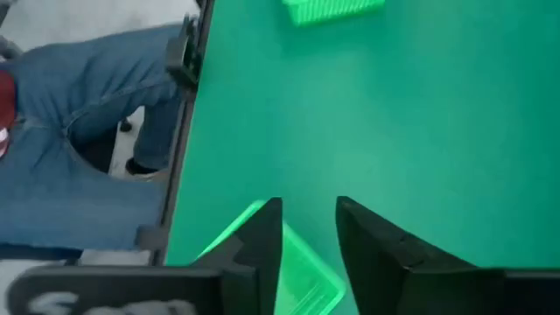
(1) Camera frame question: should the TCP go up or down to point at the green basket @ 306,17?
Solution: Up.
(2) From the tips of the fingers, how far forward along the approach axis is the green basket @ 306,17?
Solution: 317 mm.
